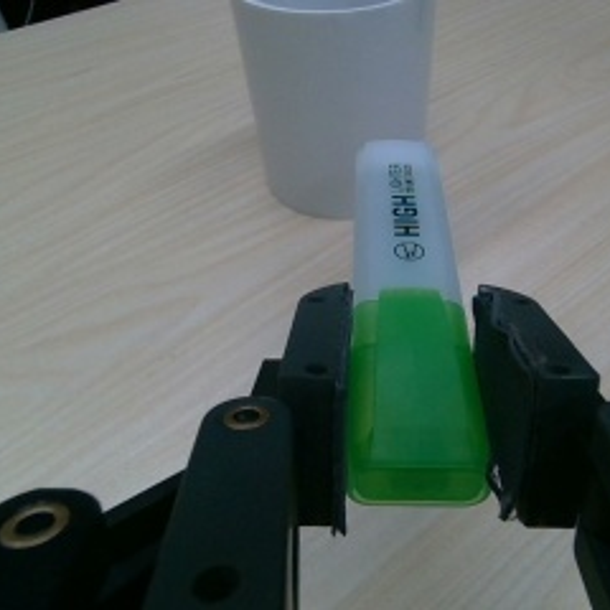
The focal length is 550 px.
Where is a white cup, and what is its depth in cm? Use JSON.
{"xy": [336, 54], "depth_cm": 20.6}
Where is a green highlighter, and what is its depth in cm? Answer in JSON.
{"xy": [415, 418], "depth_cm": 8.7}
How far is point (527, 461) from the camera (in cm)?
7.8
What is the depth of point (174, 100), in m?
0.351
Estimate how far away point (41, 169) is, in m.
0.304
